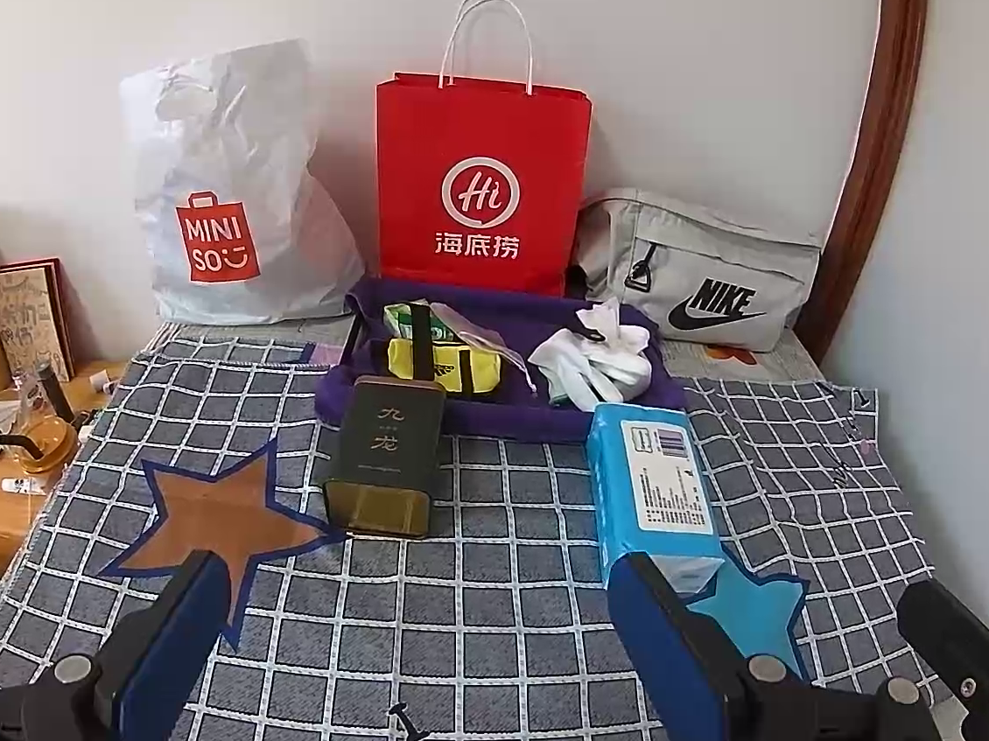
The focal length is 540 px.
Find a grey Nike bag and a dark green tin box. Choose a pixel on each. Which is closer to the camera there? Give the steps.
Grey Nike bag: at (700, 275), depth ~ 57.9 cm
Dark green tin box: at (387, 454), depth ~ 39.7 cm
Depths: 39.7 < 57.9
Closer to the camera: dark green tin box
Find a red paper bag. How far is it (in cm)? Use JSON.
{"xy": [483, 183], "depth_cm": 54.6}
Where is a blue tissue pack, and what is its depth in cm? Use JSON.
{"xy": [654, 491], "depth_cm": 38.3}
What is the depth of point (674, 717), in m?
0.077
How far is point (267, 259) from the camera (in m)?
0.527
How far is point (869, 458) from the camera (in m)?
0.488
